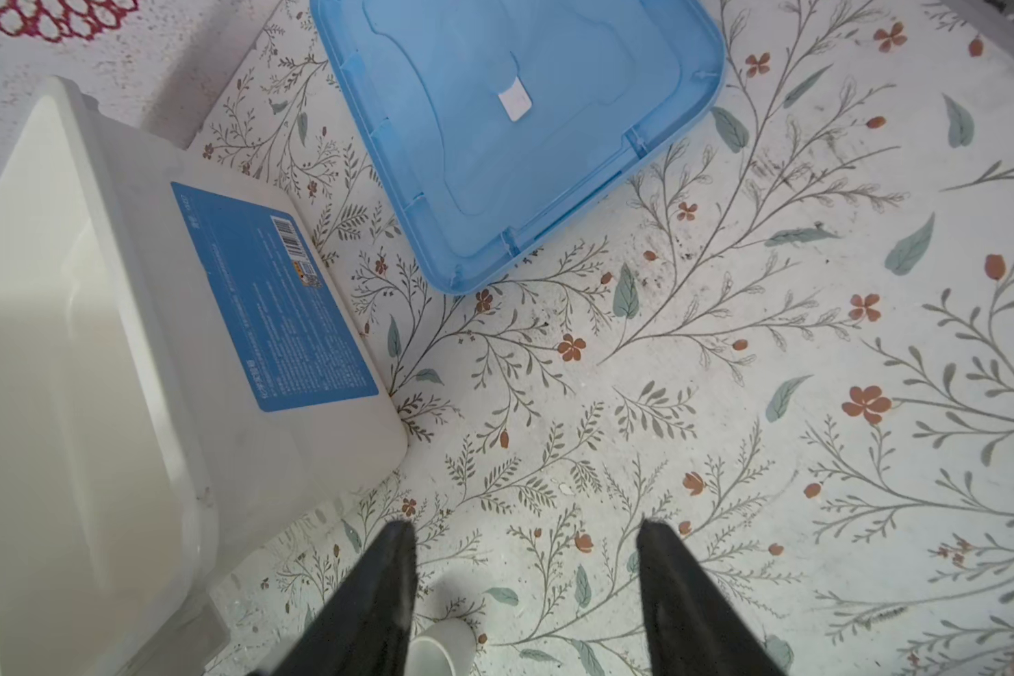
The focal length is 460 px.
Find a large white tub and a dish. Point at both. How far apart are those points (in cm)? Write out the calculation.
Large white tub: at (87, 314), depth ≈ 39.1 cm
Dish: at (440, 670), depth ≈ 33.1 cm
Gap in the image plane ≈ 39.2 cm
Depth gap = 39.1 - 33.1 = 6.0 cm
Distance = sqrt(gap in the image plane^2 + depth gap^2) = sqrt(39.2^2 + 6.0^2) = 39.7 cm
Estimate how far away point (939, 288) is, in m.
0.23
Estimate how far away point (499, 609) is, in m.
0.32
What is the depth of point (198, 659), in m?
0.24
